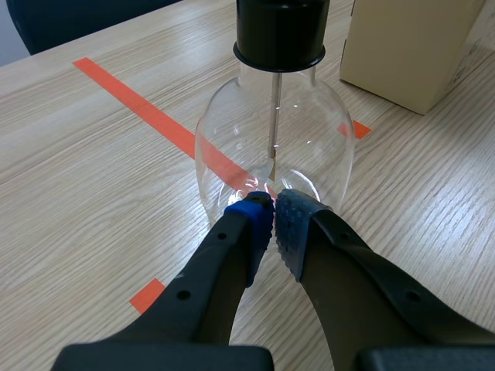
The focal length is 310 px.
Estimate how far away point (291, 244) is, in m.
0.118
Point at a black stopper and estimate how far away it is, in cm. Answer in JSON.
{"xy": [278, 30], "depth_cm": 11.3}
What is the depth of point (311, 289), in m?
0.108
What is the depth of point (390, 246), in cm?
19.7
